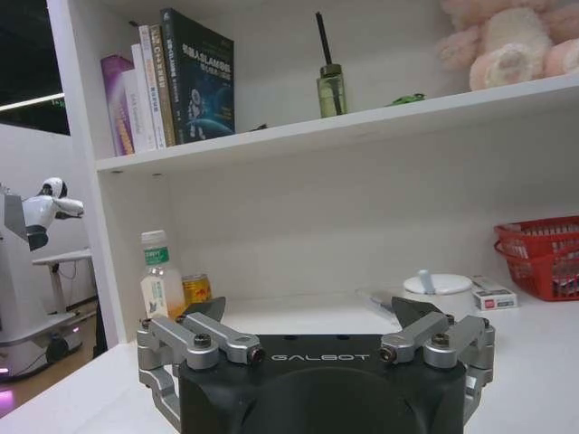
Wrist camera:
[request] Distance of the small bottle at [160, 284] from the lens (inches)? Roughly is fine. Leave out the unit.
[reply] 24
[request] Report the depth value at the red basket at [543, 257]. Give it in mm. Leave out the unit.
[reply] 566
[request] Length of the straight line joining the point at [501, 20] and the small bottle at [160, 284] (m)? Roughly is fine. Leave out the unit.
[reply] 0.73
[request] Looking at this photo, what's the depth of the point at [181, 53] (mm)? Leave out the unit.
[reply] 659
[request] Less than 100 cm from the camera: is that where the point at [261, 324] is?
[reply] yes
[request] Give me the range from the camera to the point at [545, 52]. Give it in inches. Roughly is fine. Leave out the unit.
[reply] 22
